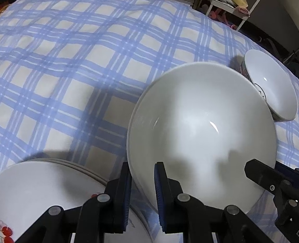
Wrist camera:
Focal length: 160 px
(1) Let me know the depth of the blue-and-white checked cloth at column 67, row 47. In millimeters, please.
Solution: 185 mm
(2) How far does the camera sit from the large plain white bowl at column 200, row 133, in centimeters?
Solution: 16.7 cm
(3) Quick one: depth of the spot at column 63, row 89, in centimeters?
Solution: 16.2 cm
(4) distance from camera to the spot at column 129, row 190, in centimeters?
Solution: 9.1 cm
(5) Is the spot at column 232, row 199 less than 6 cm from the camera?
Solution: No
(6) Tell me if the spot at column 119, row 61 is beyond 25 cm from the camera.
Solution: No
